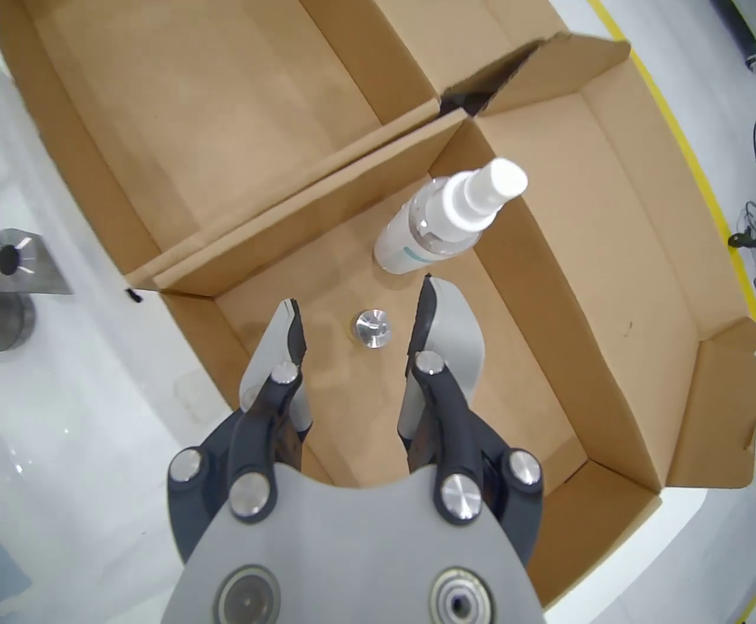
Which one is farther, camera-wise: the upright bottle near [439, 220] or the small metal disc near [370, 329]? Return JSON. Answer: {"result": "small metal disc"}
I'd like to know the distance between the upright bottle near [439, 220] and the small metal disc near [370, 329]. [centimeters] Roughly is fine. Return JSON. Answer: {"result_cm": 9}
